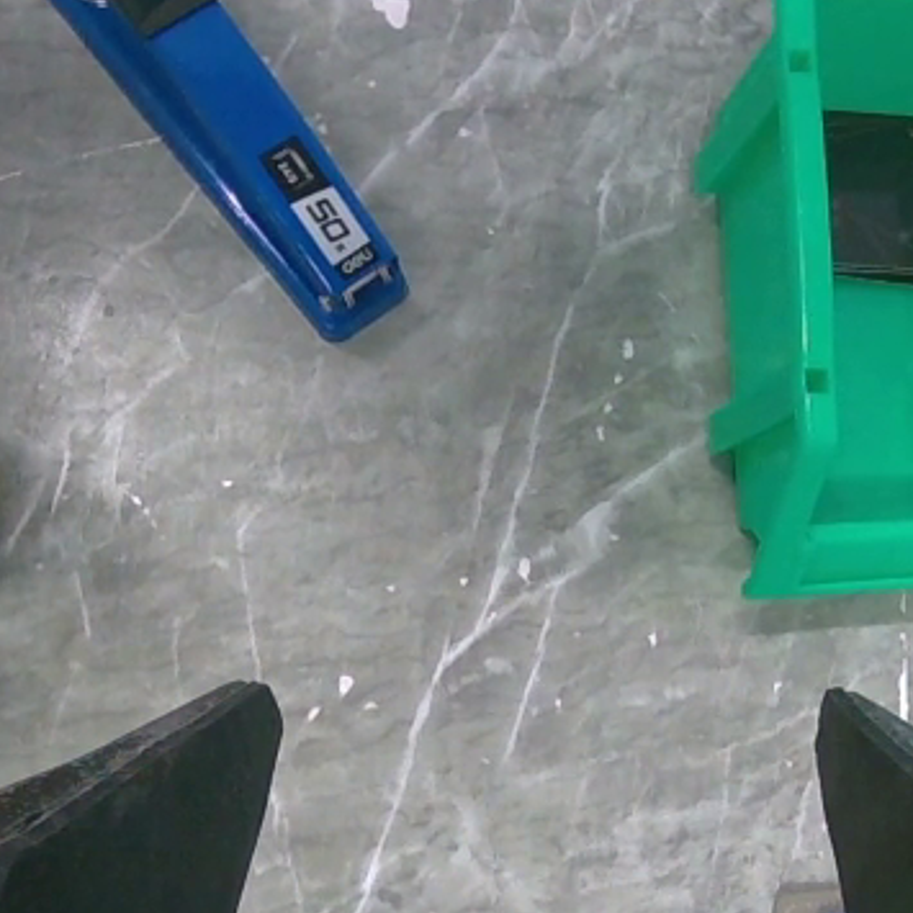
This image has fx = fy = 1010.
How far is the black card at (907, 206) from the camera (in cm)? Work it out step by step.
Actual size ≈ 5.9 cm
Edges: (907, 117), (907, 281)
Size in pixels = 281 - 117 = 164 px
Distance = focal length * actual size / size in pixels = 1010 * 5.9 / 164 = 36.3 cm
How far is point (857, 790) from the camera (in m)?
0.134
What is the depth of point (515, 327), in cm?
33.4
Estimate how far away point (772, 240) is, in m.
0.301
